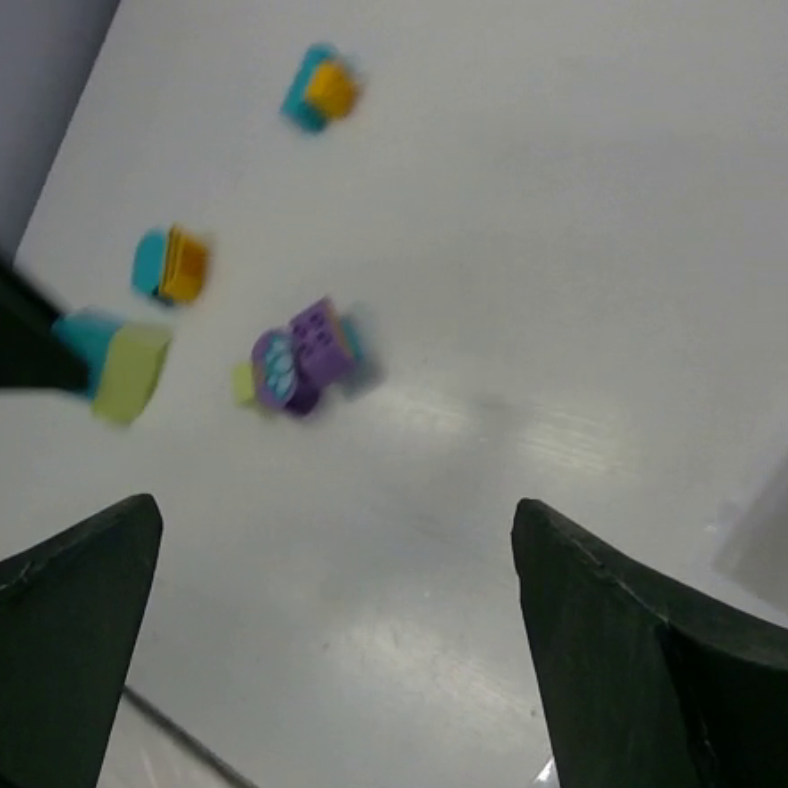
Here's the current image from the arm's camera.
Question: would the purple brick at x=327, y=357 travel farther from the camera or closer to it on its way to the lime green lego at x=139, y=346?
Answer: closer

Question: right or left: where does the lime green lego at x=139, y=346 have to go to get to the purple brick at x=327, y=357?
Answer: right

